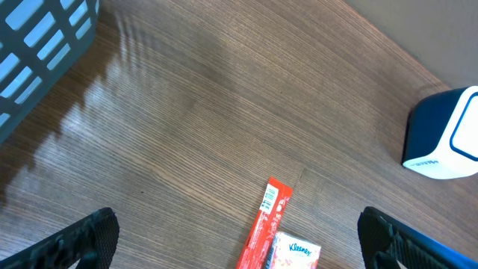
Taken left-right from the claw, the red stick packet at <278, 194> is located 47 millimeters right.
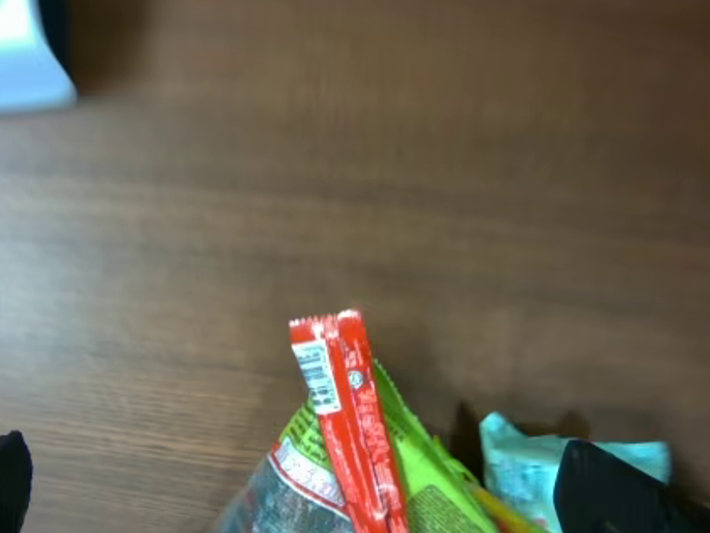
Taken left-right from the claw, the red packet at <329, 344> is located 15 millimeters right.
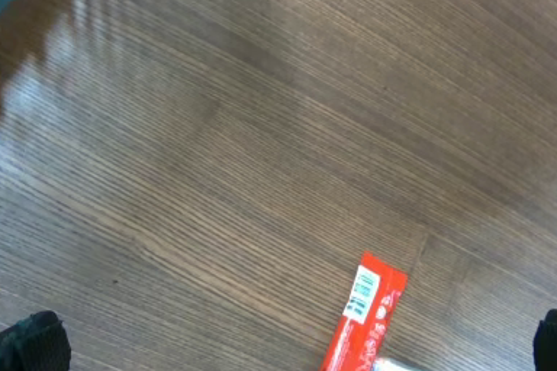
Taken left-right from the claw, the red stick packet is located 48 millimeters right.
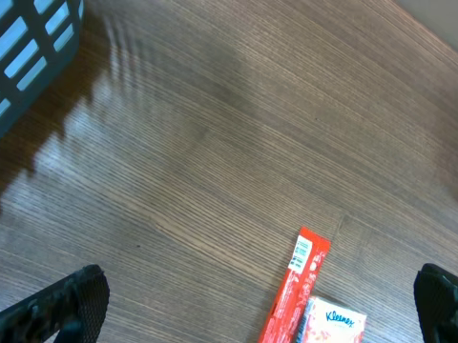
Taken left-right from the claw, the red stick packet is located 48 millimeters right.
